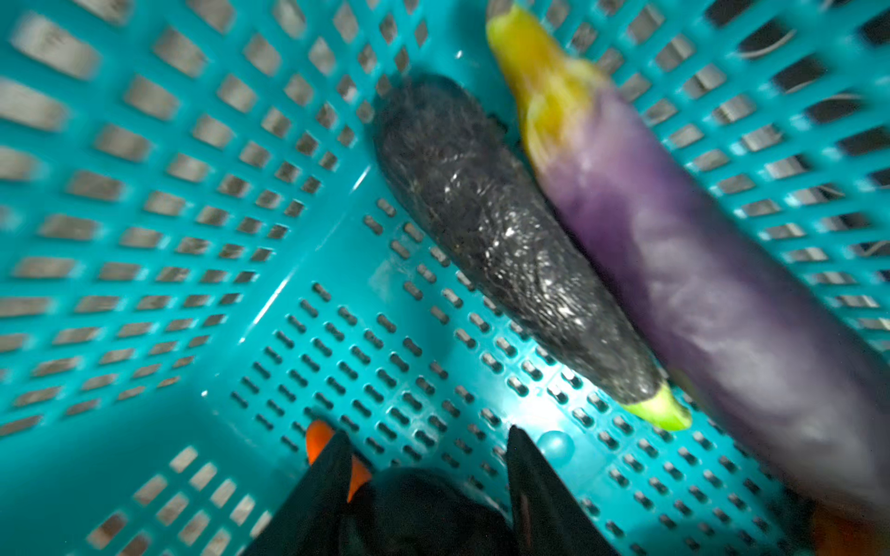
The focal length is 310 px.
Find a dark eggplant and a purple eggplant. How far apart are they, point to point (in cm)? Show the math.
Dark eggplant: at (505, 241), depth ≈ 9.6 cm
Purple eggplant: at (698, 264), depth ≈ 9.2 cm
Offset in the image plane ≈ 5.7 cm
Depth offset = 9.6 - 9.2 = 0.4 cm
Distance = √(offset in the image plane² + depth offset²) = √(5.7² + 0.4²) = 5.7 cm
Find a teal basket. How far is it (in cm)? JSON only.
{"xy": [144, 288], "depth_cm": 8.9}
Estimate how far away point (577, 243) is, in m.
0.106
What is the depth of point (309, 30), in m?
0.076
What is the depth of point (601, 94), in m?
0.088
